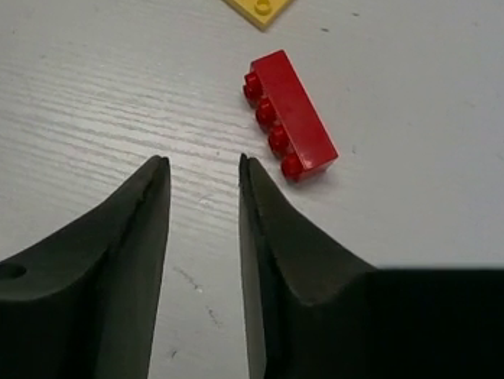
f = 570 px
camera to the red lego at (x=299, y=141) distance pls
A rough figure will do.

28 cm

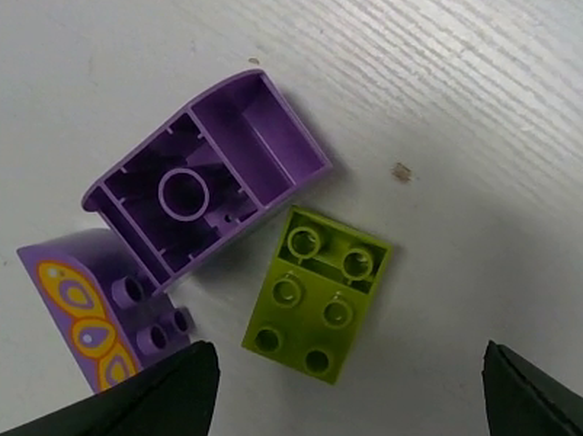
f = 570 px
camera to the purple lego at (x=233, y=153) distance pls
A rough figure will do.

14 cm

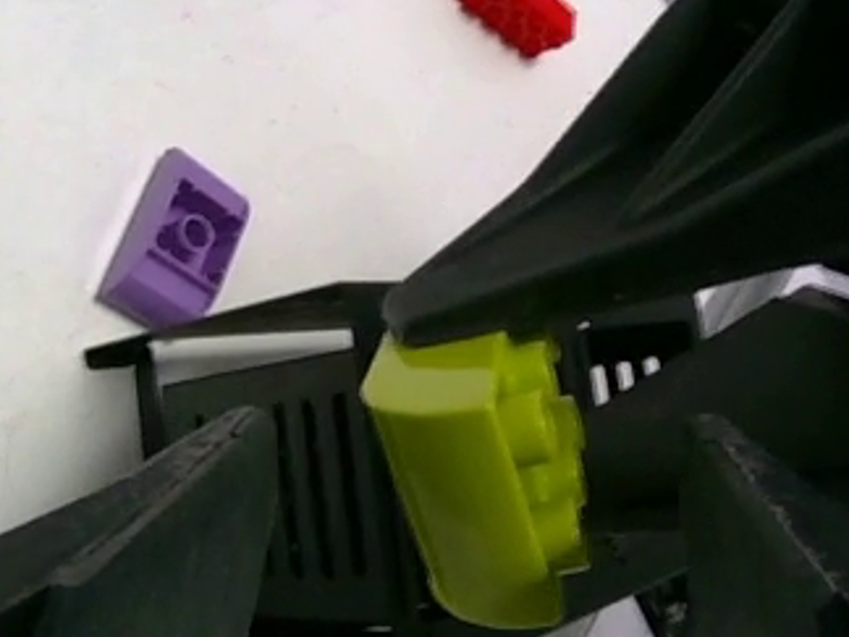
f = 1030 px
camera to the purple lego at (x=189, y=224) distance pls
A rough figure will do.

37 cm

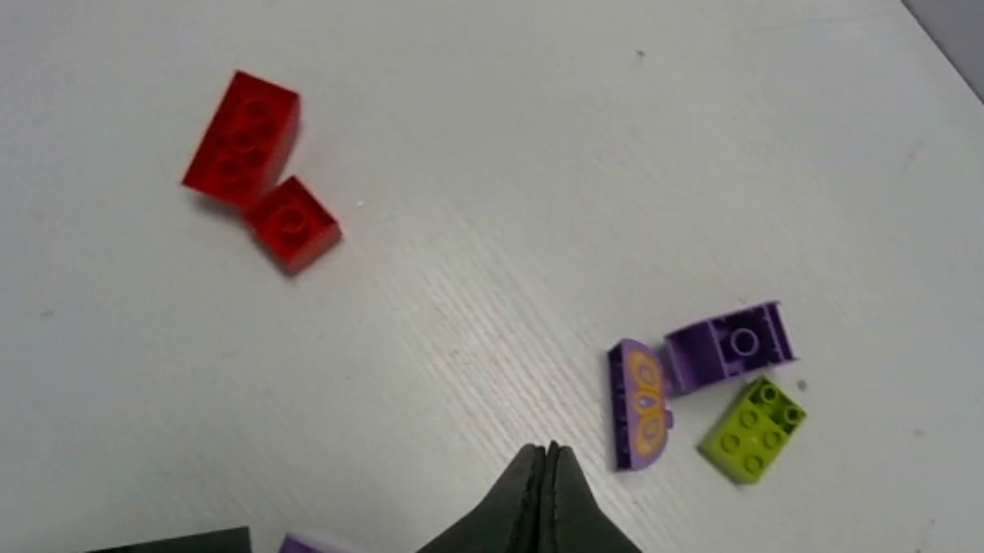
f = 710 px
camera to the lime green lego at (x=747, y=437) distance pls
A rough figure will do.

36 cm

